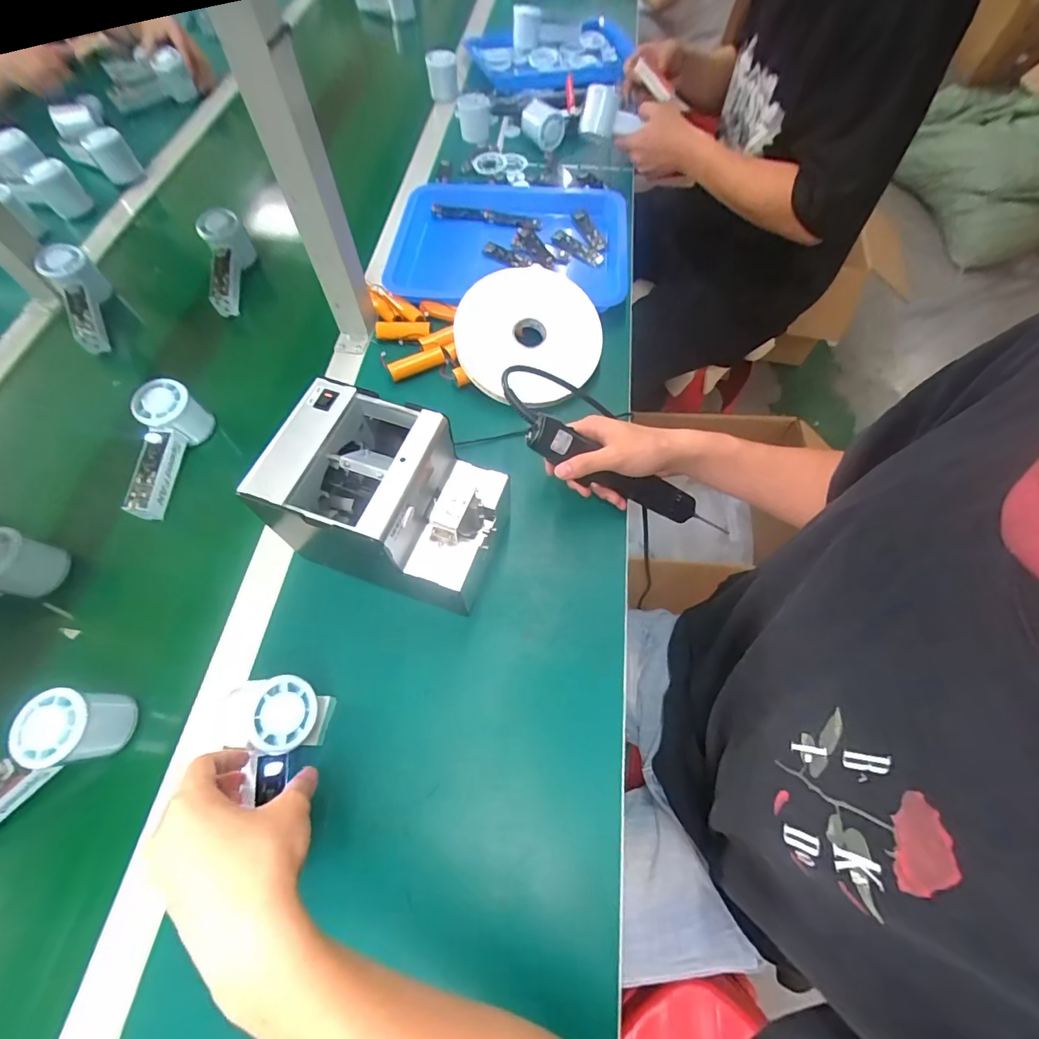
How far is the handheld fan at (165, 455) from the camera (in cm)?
51.6
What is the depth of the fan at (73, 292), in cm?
61.9
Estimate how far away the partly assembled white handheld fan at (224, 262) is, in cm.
65.4
